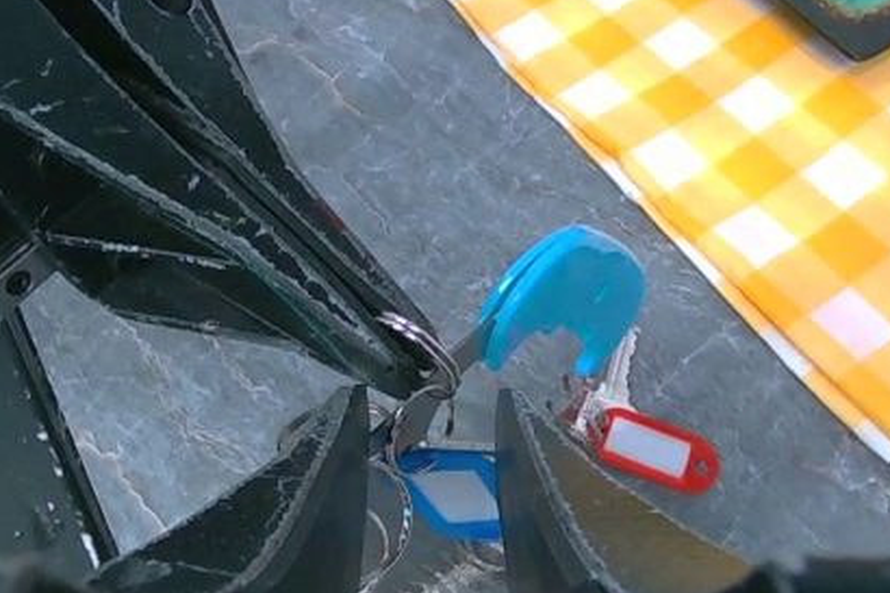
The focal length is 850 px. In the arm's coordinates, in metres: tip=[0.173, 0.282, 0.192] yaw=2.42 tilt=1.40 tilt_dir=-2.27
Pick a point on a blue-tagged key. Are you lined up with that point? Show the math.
Blue-tagged key: pixel (450, 476)
Going straight down, the gripper lands at: (450, 456)
Gap right in the picture ≈ 0.000 m
Gap up in the picture ≈ -0.003 m
Picture right, in the arm's axes = (cos(yaw), sin(yaw)) = (cos(2.42), sin(2.42)) = (-0.751, 0.661)
Picture up, in the arm's axes = (-sin(yaw), cos(yaw)) = (-0.661, -0.751)
Move = gap right · picture right + gap up · picture up = 0.000 · (-0.751, 0.661) + (-0.003) · (-0.661, -0.751) = (0.002, 0.002) m
New position = tip + move = (0.173, 0.282) + (0.002, 0.002) = (0.175, 0.284) m
Length of the move = √(0.002² + 0.002²) = 0.003 m
Lined up (within 0.02 m)? 0.003 < 0.02, so yes
